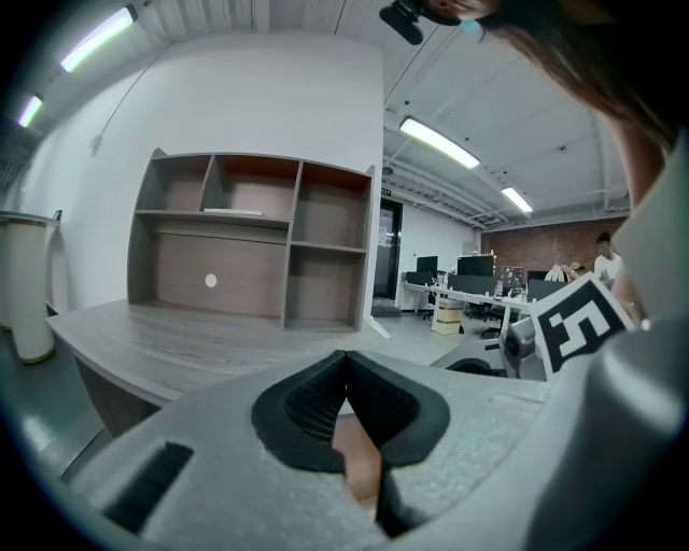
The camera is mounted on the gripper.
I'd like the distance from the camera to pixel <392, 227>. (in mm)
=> 3714 mm
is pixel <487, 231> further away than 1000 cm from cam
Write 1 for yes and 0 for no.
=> 0
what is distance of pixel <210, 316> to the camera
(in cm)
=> 45.0 cm
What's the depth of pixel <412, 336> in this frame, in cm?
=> 238.6 cm
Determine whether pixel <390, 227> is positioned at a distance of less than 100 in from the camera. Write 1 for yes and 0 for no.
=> 0
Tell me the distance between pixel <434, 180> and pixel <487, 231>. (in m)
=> 3.165 m
